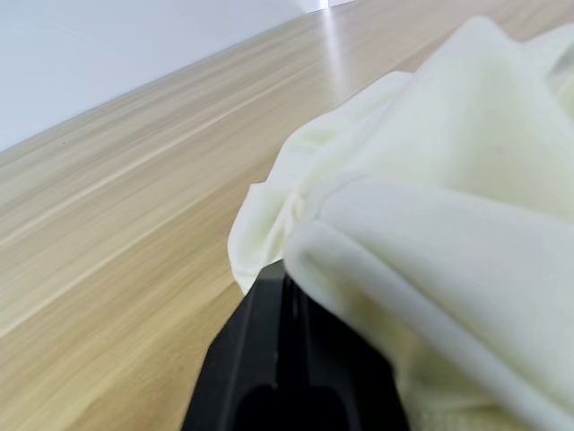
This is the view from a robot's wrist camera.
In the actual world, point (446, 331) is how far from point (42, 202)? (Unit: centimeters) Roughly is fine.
~37 cm
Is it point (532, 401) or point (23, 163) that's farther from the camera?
Point (23, 163)
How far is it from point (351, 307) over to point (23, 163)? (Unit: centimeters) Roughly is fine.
~53 cm
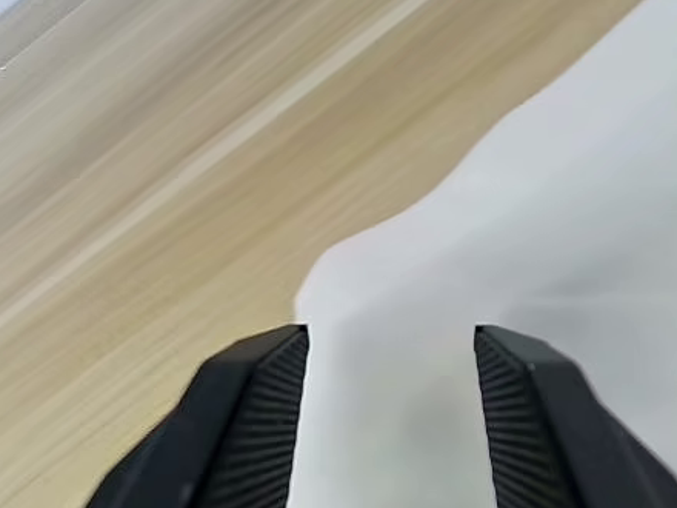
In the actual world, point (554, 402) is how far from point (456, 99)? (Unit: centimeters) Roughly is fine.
~14 cm
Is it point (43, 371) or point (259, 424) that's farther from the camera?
Point (43, 371)
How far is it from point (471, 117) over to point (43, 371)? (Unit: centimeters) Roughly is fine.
~18 cm
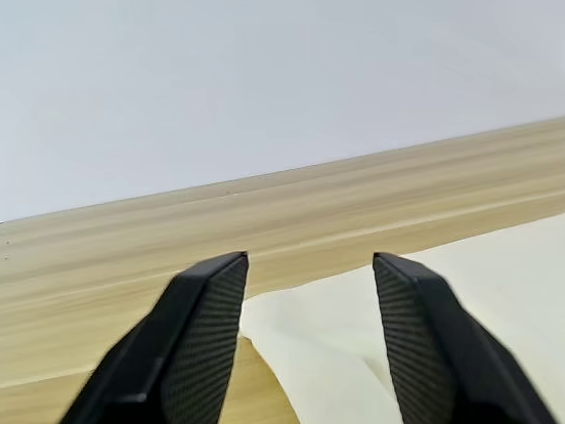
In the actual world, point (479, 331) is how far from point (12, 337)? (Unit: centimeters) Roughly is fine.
~33 cm
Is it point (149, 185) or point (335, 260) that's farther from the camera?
Point (149, 185)
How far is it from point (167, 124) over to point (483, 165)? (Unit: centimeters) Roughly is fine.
~48 cm
